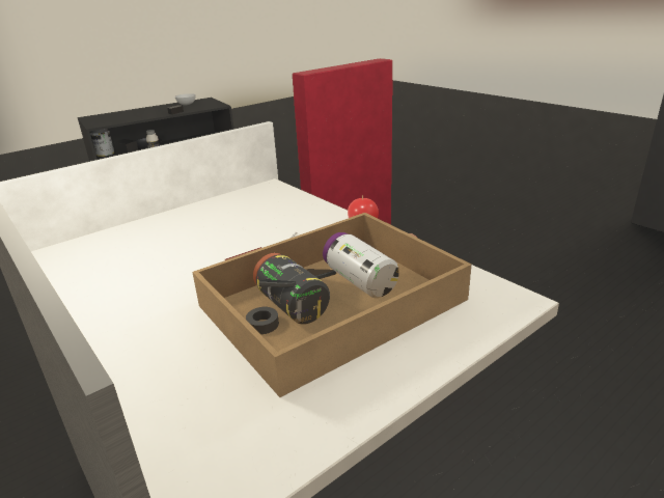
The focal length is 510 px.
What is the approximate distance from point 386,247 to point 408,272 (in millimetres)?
83

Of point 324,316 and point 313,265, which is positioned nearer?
point 324,316

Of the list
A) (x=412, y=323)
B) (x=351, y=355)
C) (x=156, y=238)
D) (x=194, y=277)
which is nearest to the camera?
(x=351, y=355)

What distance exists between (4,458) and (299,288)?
49.96 inches

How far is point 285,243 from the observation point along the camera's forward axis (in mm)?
1005

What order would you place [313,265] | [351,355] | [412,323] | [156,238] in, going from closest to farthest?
[351,355] < [412,323] < [313,265] < [156,238]

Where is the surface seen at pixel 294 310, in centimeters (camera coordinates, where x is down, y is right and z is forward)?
(10.3, -6.3, 84.2)

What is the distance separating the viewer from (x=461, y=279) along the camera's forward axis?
2.925 feet

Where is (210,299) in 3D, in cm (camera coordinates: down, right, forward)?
(8.7, -21.0, 87.2)

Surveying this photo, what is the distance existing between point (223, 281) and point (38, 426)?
1107 mm

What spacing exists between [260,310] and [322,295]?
11.4 cm

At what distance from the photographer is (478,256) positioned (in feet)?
8.06

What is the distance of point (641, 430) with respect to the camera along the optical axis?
149.8 cm

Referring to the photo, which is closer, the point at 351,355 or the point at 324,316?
the point at 351,355

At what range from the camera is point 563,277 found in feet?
7.41

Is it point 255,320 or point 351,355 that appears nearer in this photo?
point 351,355

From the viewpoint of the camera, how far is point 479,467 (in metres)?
1.41

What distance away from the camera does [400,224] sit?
110.80 inches

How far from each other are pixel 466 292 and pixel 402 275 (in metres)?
0.14

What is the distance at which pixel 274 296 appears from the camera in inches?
34.63

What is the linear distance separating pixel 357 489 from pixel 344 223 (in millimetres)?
759

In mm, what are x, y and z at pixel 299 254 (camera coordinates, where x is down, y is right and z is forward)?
(12, -67, 1036)

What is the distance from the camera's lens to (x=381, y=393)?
2.391 feet
